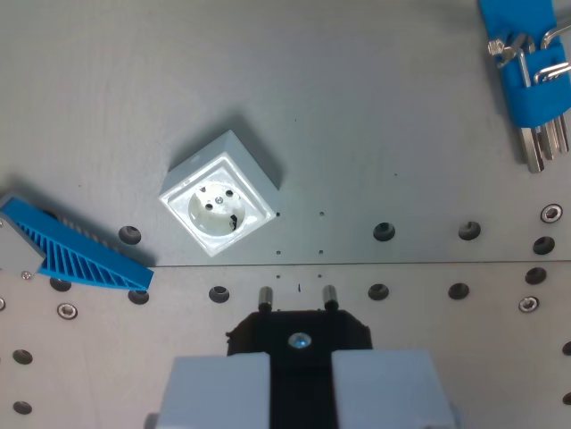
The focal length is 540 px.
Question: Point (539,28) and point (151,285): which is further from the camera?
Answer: Point (151,285) is further away.

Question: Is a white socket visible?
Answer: yes

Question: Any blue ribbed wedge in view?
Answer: yes

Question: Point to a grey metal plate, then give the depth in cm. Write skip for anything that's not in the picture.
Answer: (375,134), 40.9 cm

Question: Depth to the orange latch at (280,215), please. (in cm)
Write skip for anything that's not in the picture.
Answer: skip

